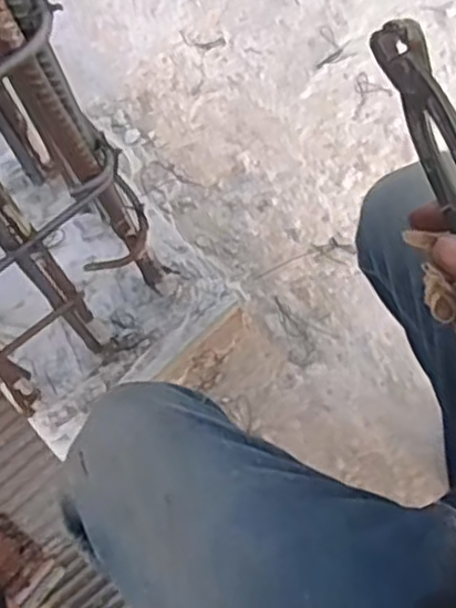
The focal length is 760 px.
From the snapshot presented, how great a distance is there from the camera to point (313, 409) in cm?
80.6

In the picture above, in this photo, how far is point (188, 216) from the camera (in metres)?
0.853

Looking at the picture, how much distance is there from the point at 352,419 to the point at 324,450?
0.043 metres

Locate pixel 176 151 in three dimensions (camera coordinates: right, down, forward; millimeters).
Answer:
(-60, -179, 878)

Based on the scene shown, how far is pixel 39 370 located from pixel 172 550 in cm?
29.7

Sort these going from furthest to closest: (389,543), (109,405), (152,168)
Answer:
(152,168), (109,405), (389,543)

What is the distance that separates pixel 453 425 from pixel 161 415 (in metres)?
0.211

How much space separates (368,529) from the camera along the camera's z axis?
1.680ft

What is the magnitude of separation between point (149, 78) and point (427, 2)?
0.363m

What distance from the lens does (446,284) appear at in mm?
405

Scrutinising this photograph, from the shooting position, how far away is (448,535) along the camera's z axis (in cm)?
48.5

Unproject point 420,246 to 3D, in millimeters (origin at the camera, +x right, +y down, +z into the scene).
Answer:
(107, -32, 415)

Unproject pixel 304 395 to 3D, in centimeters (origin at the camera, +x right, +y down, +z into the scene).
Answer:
(8.2, 9.7, 81.0)

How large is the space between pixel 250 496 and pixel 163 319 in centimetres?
27.8

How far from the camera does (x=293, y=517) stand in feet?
1.715

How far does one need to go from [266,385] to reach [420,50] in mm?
472

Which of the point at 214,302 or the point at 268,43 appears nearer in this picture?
the point at 214,302

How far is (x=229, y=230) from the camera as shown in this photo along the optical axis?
2.798ft

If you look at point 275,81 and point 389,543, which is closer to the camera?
point 389,543

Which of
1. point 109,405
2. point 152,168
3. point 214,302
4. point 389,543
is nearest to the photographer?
point 389,543

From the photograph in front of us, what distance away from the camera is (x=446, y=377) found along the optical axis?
52.6 centimetres

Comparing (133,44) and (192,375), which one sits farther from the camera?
(133,44)

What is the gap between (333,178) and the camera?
86.8 centimetres
